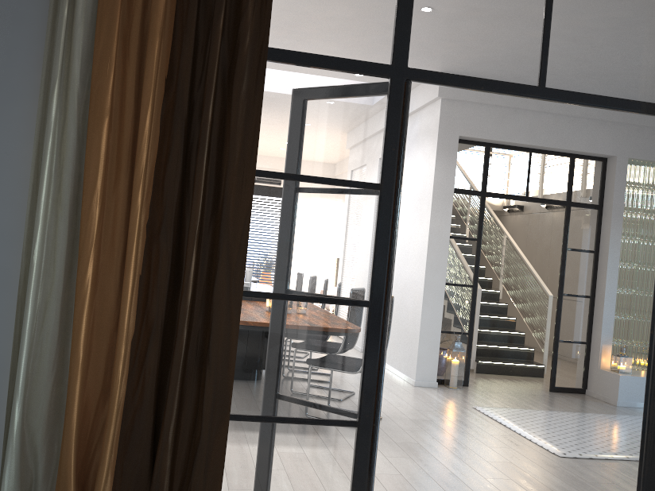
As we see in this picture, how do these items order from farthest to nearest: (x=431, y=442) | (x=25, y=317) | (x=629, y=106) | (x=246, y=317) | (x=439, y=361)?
(x=439, y=361), (x=431, y=442), (x=629, y=106), (x=246, y=317), (x=25, y=317)

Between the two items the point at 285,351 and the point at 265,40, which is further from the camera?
the point at 285,351

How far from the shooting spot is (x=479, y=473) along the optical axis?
452 cm

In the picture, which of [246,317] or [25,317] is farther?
[246,317]

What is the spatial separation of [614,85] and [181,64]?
201 centimetres

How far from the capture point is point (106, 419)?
2498 millimetres

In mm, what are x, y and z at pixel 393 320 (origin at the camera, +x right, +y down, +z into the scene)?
(790, 895, 8432)

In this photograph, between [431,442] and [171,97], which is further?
[431,442]

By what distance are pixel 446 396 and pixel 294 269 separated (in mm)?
4490

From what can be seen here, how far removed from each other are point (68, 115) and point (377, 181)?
1.30m

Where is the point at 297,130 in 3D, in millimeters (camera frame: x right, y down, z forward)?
(-128, -492, 3014)

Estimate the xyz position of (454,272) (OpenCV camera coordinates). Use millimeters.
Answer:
(1390, 292, 7777)

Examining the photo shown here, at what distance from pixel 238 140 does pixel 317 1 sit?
0.84 m

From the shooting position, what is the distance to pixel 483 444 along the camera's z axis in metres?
5.29

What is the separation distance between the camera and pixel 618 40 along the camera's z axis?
10.9 feet

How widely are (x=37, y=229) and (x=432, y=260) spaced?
5483 millimetres

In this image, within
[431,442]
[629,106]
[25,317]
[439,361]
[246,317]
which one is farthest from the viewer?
[439,361]

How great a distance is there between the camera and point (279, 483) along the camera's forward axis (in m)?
3.01

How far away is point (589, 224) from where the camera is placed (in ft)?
26.5

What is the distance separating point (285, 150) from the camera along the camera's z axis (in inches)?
118

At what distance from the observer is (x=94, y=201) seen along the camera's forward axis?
8.28 feet

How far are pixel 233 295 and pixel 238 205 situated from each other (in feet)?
1.09

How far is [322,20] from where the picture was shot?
9.95 ft
